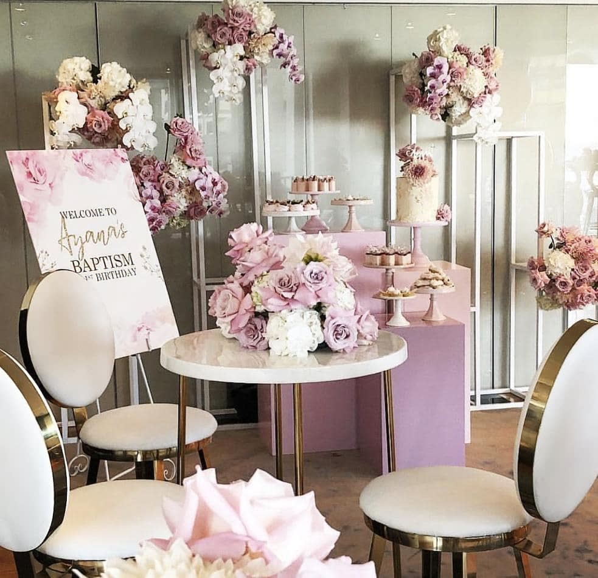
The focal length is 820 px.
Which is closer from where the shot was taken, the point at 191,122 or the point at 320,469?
the point at 320,469

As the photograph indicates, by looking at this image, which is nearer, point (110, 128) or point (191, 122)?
point (110, 128)

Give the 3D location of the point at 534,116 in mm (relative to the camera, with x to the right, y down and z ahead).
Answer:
(1411, -1034, 4906)

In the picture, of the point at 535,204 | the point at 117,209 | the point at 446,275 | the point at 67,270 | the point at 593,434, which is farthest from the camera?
the point at 535,204

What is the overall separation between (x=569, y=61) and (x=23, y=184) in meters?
3.33

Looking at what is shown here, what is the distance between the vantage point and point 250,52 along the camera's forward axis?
13.3 ft

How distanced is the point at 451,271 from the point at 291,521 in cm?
375

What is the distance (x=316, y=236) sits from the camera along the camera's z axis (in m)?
2.49

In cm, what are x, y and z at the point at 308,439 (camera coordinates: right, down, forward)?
(5, 75, 407)

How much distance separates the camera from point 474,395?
193 inches

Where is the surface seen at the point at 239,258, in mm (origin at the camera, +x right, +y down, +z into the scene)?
(-173, -89, 2379)

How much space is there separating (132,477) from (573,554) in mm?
1905

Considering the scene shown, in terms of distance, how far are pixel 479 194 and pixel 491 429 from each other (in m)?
1.34

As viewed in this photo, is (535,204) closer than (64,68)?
No

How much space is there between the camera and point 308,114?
4648 mm

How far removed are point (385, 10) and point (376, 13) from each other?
63 mm

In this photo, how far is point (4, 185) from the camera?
4359 mm

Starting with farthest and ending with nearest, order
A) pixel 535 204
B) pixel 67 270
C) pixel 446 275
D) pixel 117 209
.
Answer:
pixel 535 204 > pixel 446 275 > pixel 117 209 > pixel 67 270

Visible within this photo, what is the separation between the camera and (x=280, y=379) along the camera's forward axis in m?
2.07

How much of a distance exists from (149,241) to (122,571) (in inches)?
117

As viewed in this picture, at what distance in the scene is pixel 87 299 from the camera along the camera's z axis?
8.61 ft

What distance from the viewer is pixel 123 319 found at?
11.0 feet

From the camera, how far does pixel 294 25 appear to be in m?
4.60
